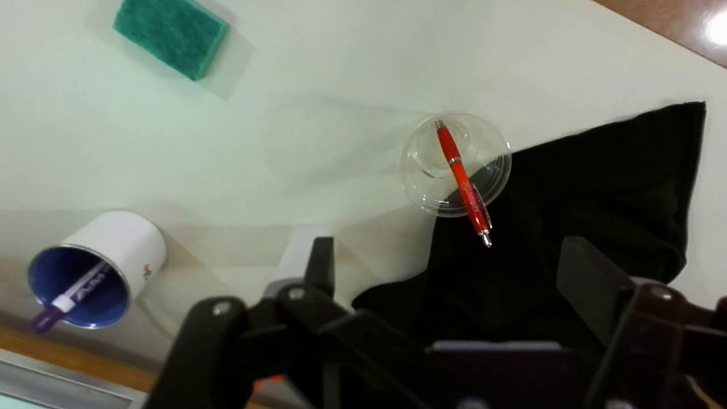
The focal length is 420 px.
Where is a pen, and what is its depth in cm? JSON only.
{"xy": [460, 176], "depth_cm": 39.0}
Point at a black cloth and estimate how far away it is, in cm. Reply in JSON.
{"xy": [579, 196], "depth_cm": 42.5}
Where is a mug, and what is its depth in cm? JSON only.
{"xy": [132, 243], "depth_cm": 43.2}
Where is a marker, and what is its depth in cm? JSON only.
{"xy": [80, 295], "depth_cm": 39.8}
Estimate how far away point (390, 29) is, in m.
0.379
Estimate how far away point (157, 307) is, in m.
0.524
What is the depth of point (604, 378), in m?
0.076
